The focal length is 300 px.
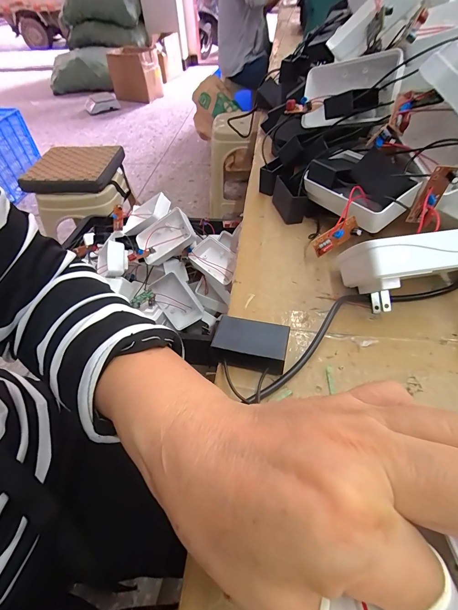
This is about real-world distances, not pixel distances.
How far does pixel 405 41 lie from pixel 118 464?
0.502m

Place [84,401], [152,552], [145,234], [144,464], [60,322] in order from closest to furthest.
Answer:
[144,464] < [84,401] < [60,322] < [152,552] < [145,234]

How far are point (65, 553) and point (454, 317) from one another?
1.330 ft

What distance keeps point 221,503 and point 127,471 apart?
0.272 m

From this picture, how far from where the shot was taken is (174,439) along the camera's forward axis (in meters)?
0.126

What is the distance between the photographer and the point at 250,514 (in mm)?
92

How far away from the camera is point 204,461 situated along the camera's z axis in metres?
0.113

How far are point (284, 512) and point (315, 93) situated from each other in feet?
1.287

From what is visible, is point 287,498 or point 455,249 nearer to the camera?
point 287,498

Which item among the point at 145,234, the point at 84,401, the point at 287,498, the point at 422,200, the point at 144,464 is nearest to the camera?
the point at 287,498

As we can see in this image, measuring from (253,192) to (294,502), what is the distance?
340mm

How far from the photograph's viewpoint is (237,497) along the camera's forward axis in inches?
3.82

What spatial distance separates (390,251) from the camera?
201 millimetres

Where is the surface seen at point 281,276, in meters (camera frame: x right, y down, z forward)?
(0.044, -0.025, 0.259)

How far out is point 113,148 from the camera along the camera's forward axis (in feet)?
3.912

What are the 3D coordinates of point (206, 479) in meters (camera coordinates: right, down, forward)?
(-0.008, 0.061, 0.107)

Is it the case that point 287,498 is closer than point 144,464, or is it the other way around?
point 287,498

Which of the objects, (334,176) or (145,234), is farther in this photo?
(145,234)

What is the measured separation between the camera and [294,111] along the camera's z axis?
0.323 metres

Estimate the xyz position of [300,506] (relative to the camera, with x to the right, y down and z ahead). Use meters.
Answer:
(0.020, 0.057, 0.087)

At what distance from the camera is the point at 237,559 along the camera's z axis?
0.311ft

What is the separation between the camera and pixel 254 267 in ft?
0.881

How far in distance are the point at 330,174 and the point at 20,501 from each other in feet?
1.269
